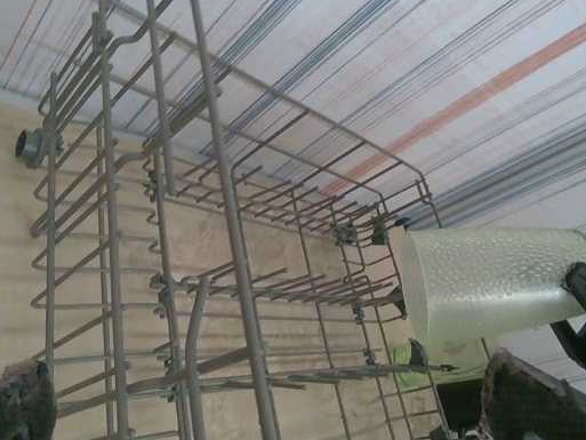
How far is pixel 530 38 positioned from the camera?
0.567 metres

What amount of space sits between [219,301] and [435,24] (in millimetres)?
387

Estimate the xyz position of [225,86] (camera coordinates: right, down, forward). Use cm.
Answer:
(-7.7, -15.1, 50.2)

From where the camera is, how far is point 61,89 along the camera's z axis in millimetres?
412

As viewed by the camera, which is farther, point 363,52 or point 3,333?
point 363,52

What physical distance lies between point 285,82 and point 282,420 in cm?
37.8

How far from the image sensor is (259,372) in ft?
0.508

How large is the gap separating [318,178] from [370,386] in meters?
0.329

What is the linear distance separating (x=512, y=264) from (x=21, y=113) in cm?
42.4

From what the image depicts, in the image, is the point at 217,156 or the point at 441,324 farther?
the point at 441,324

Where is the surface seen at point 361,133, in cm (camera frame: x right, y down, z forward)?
(9.9, -12.7, 66.2)

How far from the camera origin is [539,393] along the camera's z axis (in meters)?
0.078

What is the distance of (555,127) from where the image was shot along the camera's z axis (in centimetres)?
78.9

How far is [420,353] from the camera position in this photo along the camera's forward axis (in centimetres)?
59.7

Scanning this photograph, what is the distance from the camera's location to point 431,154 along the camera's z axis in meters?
0.774

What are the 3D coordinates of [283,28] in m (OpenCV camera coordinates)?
(-0.010, -0.194, 0.453)

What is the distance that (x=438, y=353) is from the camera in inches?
24.87

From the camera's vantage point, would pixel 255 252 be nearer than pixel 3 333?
No

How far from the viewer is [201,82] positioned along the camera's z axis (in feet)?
1.594

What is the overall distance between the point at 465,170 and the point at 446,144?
5.12 inches

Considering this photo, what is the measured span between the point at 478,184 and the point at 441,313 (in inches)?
27.53

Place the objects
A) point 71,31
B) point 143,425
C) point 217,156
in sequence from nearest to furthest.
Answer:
point 217,156 < point 143,425 < point 71,31

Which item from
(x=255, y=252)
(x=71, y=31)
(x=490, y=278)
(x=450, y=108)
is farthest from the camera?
(x=450, y=108)
